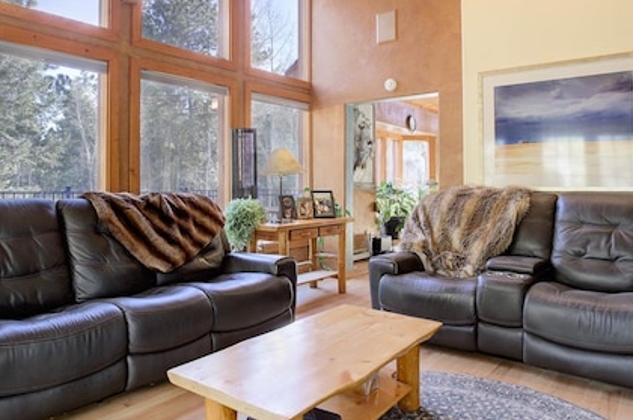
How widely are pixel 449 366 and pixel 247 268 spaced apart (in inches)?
59.6

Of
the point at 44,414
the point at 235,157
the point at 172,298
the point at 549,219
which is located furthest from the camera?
the point at 235,157

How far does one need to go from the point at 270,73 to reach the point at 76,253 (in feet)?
10.7

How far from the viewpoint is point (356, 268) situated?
611 cm

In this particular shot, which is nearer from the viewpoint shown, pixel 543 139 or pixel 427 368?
pixel 427 368

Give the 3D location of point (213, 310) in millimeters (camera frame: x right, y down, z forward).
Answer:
(-608, 589, 2817)

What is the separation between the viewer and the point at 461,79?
15.5ft

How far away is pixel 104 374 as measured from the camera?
2.37 meters

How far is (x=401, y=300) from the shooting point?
3314 mm

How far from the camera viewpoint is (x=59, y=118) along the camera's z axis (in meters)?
3.63

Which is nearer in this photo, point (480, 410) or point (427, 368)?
point (480, 410)

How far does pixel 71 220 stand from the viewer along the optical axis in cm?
295

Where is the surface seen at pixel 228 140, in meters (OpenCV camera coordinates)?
(-0.93, -0.74, 4.97)

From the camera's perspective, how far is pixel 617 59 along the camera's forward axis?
12.2 ft

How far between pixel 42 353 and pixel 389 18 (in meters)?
4.66

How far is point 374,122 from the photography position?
6729mm

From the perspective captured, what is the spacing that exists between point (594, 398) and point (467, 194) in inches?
67.7

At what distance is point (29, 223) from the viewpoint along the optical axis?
2781mm

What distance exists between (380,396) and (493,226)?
1.84 meters

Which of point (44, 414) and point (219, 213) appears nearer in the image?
point (44, 414)

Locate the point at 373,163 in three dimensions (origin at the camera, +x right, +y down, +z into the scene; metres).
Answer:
(0.81, -0.68, 6.76)

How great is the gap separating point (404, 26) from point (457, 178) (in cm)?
182

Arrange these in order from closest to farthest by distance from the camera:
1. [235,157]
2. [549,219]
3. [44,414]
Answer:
[44,414], [549,219], [235,157]
